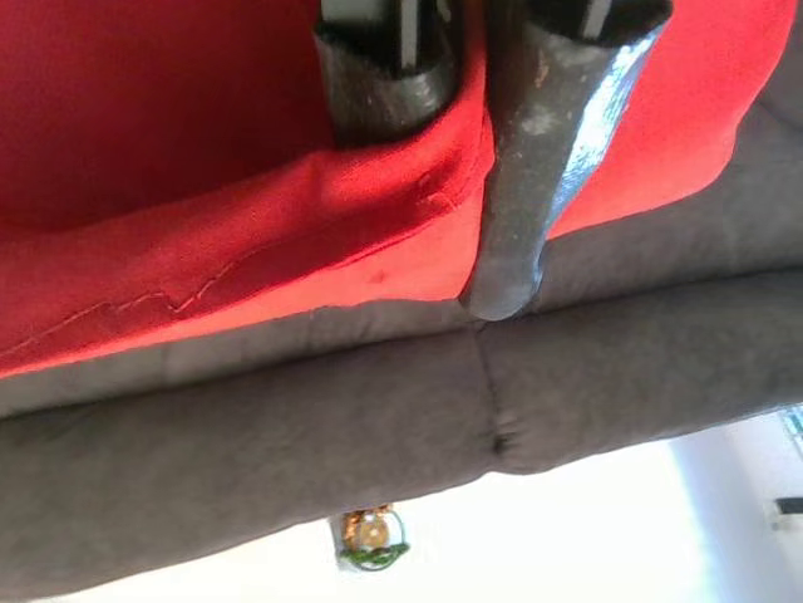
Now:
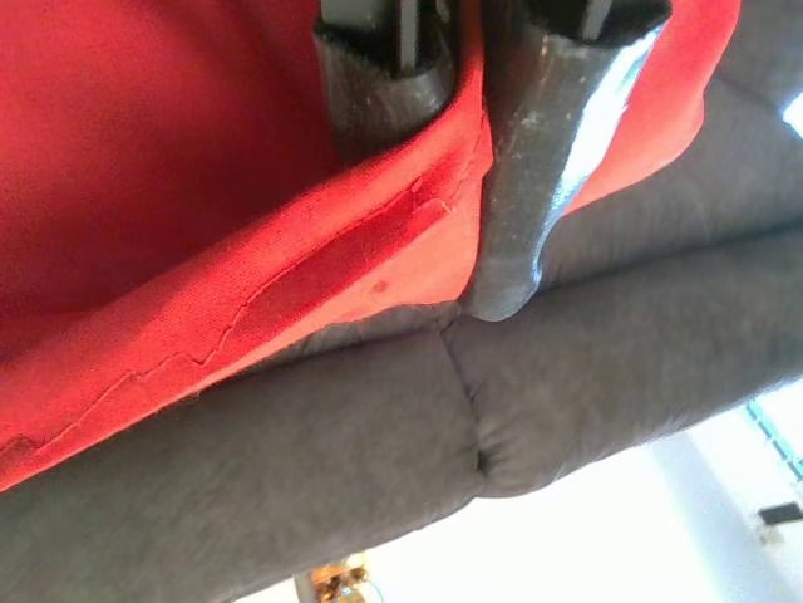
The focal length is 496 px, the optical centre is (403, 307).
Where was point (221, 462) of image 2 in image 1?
[293, 426]
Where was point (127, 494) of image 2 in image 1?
[224, 442]
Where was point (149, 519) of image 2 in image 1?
[239, 462]
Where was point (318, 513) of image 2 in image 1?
[362, 471]
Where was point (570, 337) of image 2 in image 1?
[586, 351]
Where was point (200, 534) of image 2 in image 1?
[274, 477]
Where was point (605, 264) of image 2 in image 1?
[630, 287]
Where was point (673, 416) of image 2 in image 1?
[668, 427]
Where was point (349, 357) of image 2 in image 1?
[397, 350]
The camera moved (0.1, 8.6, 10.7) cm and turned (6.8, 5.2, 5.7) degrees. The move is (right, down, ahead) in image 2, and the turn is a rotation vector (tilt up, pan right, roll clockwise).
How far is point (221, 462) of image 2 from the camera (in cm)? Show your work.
Same point in image 1: (293, 426)
Lens distortion: small
With the camera's turn undone = (293, 426) rotated by (-6.8, -5.2, -5.7) degrees = (256, 508)
Disparity in y = 508 - 462 = 46 px
Pixels from centre = 508 - 307 = 201 px
Depth = (focal length * move down - pixels from centre * move ahead) / disparity = (496 * 8.6 - 201 * 10.7) / 46 = (4265.6 - 2150.7) / 46 = 2114.9 / 46 = 46.0 cm
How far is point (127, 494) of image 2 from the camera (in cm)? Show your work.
Same point in image 1: (224, 442)
Lens distortion: small
With the camera's turn undone = (224, 442) rotated by (-6.8, -5.2, -5.7) degrees = (181, 535)
Disparity in x = 181 - 127 = 54 px
Pixels from centre = 181 - 403 = -222 px
Depth = (focal length * move right - pixels from centre * move ahead) / disparity = (496 * 0.1 - (-222) * 10.7) / 54 = (49.6 - (-2375.4)) / 54 = 2425 / 54 = 44.9 cm
